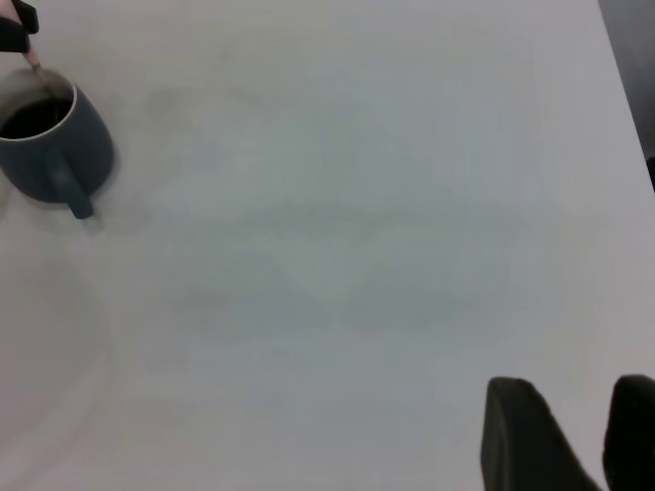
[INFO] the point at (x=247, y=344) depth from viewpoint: 49 cm
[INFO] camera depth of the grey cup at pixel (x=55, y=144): 49 cm
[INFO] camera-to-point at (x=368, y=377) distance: 48 cm
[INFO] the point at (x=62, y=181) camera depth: 50 cm
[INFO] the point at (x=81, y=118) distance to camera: 51 cm
